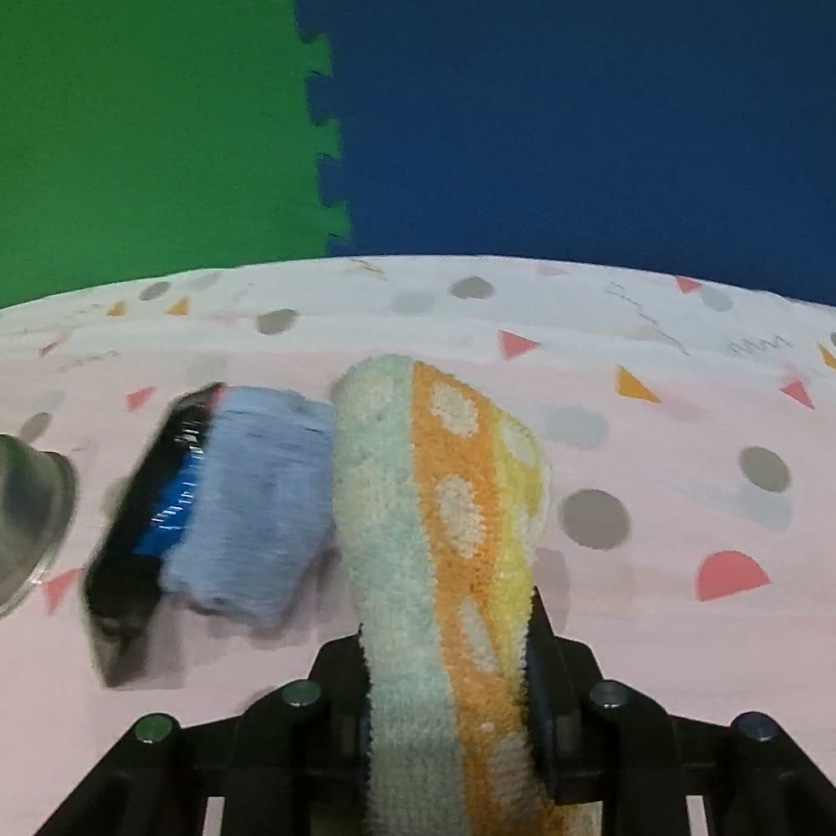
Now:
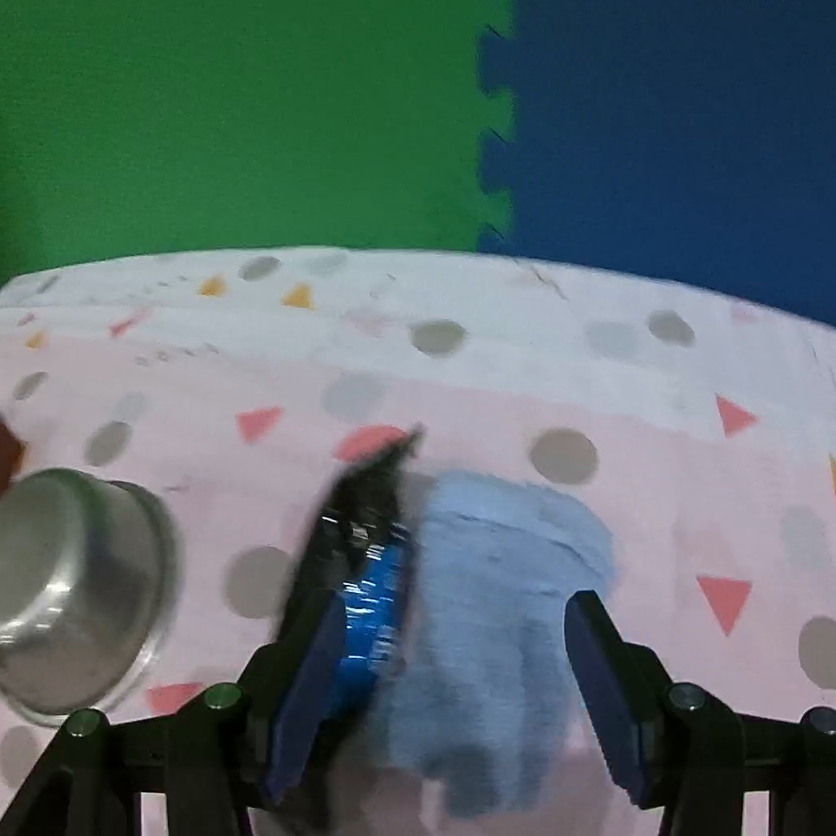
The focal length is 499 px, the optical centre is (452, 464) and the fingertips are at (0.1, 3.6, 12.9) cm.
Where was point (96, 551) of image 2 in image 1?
[15, 485]
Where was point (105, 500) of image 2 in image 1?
[26, 452]
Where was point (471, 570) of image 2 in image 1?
[236, 443]
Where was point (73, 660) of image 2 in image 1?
out of view
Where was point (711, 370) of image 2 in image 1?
[503, 314]
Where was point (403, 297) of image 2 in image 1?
[257, 297]
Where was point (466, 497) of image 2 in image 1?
[241, 400]
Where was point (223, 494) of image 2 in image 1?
[109, 447]
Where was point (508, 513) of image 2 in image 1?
[270, 408]
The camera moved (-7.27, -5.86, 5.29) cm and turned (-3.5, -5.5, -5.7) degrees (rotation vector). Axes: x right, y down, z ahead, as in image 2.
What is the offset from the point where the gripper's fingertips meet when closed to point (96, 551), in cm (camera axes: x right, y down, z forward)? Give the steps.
In image 1: (15, 485)
Lens distortion: too large to triangulate
Estimated depth ≈ 15.3 cm
Right of the camera ≈ -13.6 cm
Down from the camera ≈ 3.3 cm
Offset = (right, down, depth) − fingertips = (-13.6, 3.3, 15.3) − (0.1, 3.6, 12.9) = (-13.7, -0.3, 2.4) cm
Between the fingers? no
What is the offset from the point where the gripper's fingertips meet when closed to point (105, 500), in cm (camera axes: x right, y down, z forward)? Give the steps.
In image 1: (26, 452)
Lens distortion: too large to triangulate
Estimated depth ≈ 17.2 cm
Right of the camera ≈ -14.5 cm
Down from the camera ≈ 1.5 cm
Offset = (right, down, depth) − fingertips = (-14.5, 1.5, 17.2) − (0.1, 3.6, 12.9) = (-14.6, -2.1, 4.3) cm
Between the fingers? no
